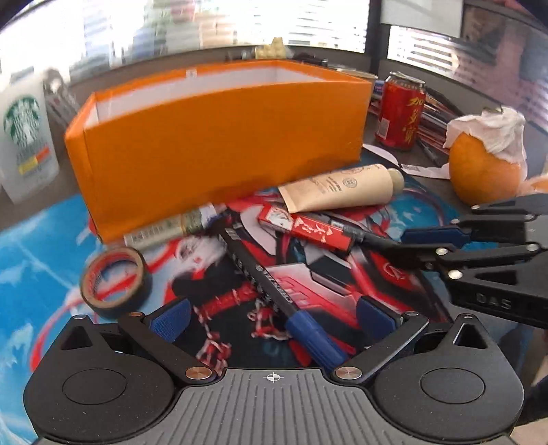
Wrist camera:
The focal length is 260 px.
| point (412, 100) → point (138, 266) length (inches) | 14.9 |
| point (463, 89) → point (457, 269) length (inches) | 20.4 |
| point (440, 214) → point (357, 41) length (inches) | 22.4 |
